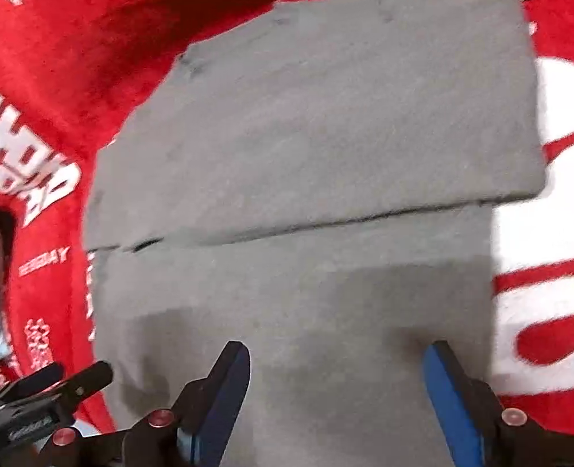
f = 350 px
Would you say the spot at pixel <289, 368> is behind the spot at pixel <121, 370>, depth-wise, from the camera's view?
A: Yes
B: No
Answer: B
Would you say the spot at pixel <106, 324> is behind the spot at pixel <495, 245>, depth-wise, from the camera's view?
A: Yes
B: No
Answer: A
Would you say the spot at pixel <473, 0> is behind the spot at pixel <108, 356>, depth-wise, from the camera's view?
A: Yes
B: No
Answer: B
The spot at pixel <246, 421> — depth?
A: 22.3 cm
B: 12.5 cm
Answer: A
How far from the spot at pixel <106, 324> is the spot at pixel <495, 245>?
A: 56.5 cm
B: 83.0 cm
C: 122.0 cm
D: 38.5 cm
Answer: D
